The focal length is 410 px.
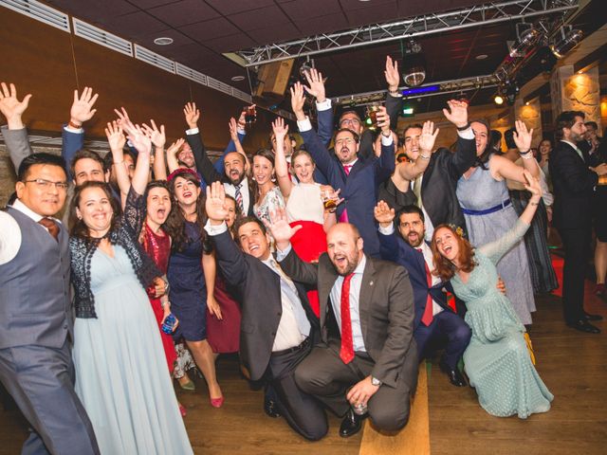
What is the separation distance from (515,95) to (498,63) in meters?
0.91

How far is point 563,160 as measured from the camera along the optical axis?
3.38 metres

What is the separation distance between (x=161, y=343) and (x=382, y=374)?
1.15 m

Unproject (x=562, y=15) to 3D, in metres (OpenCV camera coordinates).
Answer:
(3.59, -2.93, 5.71)

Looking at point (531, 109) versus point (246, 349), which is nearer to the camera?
point (246, 349)

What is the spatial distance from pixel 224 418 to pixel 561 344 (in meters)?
2.58

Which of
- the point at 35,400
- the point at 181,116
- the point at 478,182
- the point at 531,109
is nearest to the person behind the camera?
the point at 35,400

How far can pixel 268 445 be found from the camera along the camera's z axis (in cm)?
237

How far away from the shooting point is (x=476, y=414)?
7.88ft

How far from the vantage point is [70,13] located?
13.8ft

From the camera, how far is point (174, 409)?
202 cm

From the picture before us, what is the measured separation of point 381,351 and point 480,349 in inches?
28.8

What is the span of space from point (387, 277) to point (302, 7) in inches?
145

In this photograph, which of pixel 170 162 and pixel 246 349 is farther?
pixel 170 162

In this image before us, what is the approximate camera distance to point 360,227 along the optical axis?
304 centimetres

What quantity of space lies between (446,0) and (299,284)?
4.25m

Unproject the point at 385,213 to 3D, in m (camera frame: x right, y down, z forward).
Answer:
(0.48, -0.08, 2.44)

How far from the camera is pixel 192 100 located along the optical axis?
6.45 metres

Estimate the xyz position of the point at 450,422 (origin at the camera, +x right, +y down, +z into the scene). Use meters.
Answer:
(0.84, 1.11, 2.36)

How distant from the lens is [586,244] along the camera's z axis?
3.41 meters

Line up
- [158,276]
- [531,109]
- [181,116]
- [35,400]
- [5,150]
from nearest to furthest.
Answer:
[35,400], [158,276], [5,150], [181,116], [531,109]

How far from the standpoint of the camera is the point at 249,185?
12.0ft

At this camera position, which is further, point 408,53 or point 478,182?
point 408,53
